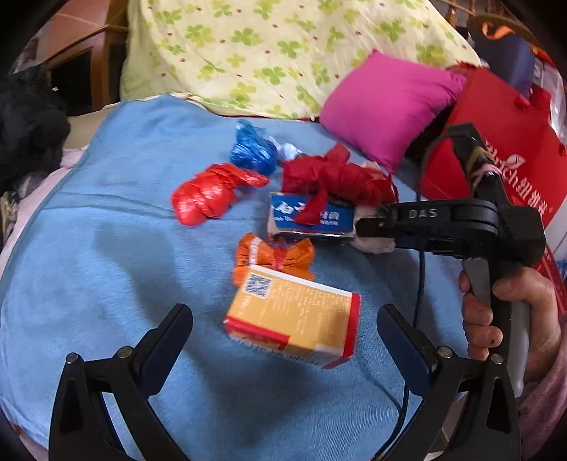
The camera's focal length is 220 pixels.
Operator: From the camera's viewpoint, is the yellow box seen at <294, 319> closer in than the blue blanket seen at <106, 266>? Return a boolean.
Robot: True
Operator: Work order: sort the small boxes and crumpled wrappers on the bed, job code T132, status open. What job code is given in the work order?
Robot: T132
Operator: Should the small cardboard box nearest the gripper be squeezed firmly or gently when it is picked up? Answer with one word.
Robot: Gently
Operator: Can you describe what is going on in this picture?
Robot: Small boxes and crumpled pieces of shiny, colourful plastic are lying on a blue sheet. A hand on the right holds a black device by its grip, and black gripper jaws reach in from the bottom. Behind the items are a pink cushion, a pale cloth with a green leafy pattern and red bags.
